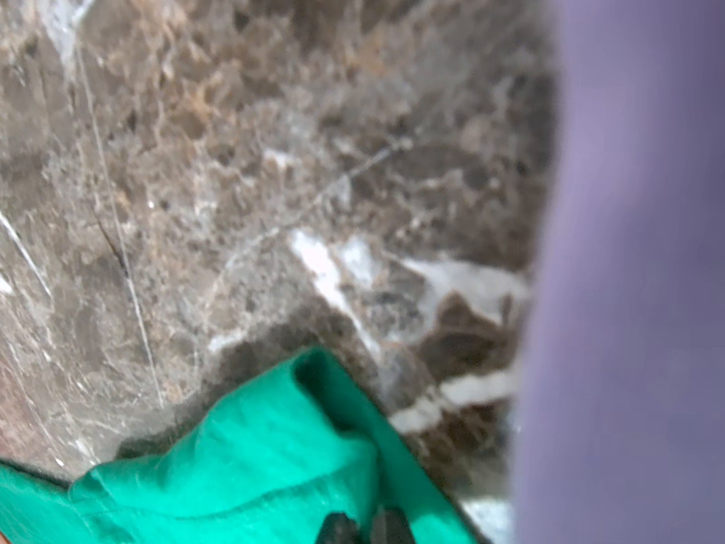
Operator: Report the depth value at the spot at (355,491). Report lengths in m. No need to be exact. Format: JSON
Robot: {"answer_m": 0.10}
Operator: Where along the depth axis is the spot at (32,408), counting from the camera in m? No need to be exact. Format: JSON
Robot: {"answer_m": 0.23}
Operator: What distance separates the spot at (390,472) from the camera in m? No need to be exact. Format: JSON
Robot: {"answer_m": 0.10}
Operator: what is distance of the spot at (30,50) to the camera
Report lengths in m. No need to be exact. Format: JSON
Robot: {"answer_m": 0.11}
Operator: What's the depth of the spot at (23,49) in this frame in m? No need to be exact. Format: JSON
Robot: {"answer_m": 0.11}
